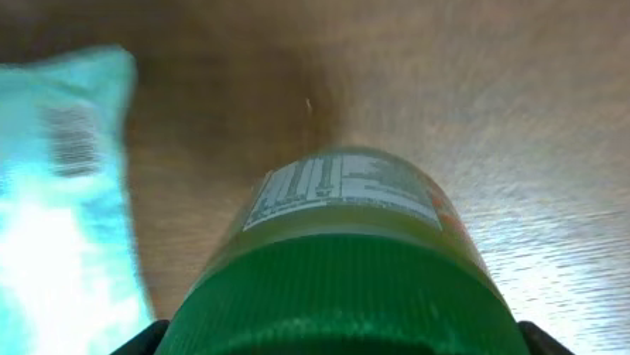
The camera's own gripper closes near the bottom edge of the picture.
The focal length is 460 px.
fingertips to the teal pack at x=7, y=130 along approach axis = 5cm
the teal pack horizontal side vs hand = left
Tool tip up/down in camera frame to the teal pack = up
